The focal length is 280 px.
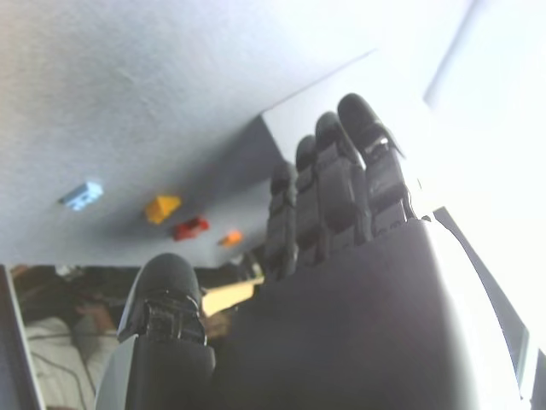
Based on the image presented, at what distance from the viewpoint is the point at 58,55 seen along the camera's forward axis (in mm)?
155

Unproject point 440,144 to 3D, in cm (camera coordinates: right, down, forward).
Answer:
(13.3, -6.6, 25.2)

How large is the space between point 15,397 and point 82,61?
1.939 feet

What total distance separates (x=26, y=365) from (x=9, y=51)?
1.947 ft

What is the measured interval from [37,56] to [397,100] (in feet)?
0.877

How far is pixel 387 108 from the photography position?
0.868 feet

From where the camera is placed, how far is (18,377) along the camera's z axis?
46.7 centimetres

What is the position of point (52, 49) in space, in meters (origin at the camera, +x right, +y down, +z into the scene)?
(-0.132, -0.093, 0.151)

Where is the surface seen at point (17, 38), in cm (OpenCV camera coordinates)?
(-14.1, -9.2, 13.8)

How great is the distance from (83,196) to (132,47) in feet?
0.534

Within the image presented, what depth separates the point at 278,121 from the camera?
11.07 inches

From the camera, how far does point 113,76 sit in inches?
7.17

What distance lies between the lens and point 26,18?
0.132 m

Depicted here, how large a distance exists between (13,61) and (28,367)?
586 millimetres

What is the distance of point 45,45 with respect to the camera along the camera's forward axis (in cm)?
14.7

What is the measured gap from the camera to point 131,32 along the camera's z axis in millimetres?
163

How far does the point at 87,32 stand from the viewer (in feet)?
0.497
